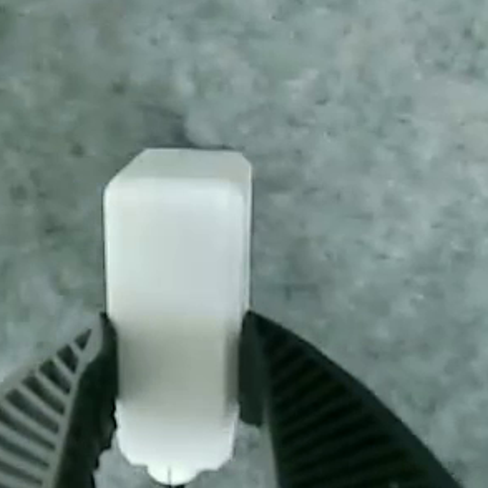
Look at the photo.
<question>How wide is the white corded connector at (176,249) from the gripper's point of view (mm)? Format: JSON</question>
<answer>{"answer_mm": 22}</answer>
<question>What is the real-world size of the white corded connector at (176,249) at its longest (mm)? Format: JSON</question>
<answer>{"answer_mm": 57}</answer>
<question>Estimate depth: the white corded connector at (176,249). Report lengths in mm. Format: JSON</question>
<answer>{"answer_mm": 115}</answer>
